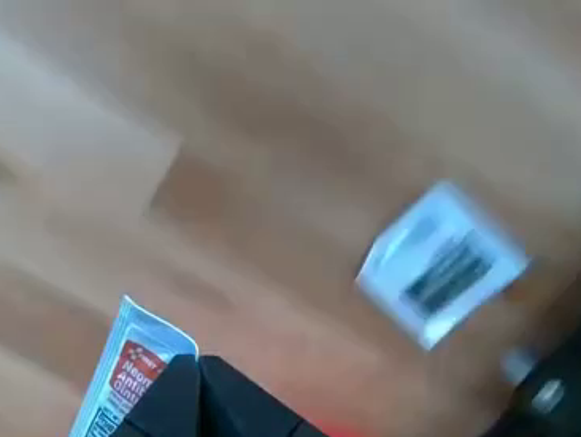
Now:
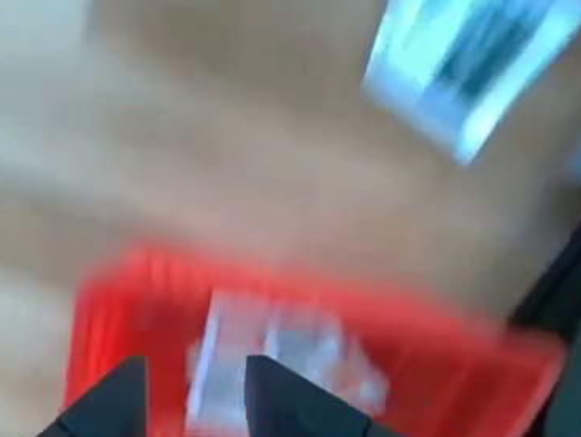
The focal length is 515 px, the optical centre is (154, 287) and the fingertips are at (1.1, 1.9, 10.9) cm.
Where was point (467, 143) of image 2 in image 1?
[428, 338]
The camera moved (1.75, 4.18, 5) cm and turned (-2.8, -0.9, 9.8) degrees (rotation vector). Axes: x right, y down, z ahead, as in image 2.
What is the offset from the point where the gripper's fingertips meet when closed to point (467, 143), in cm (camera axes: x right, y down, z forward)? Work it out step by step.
Same point in image 1: (428, 338)
Lens distortion: small
Without the rotation = (428, 338) rotated by (2.8, 0.9, -9.8) degrees = (441, 265)
Disparity in y = 265 - 143 = 122 px
Pixels from centre = 265 - 287 = -22 px
Depth = (focal length * move down - pixels from centre * move ahead) / disparity = (515 * 4.18 - (-22) * 5) / 122 = (2152.7 - (-110)) / 122 = 2262.7 / 122 = 18.5 cm
Right of the camera ~ 11.4 cm
Down from the camera ~ -5.2 cm
Offset = (right, down, depth) - fingertips = (11.4, -5.2, 18.5) - (1.1, 1.9, 10.9) = (10.3, -7.1, 7.6) cm
Would the fingertips close on that exact spot? no
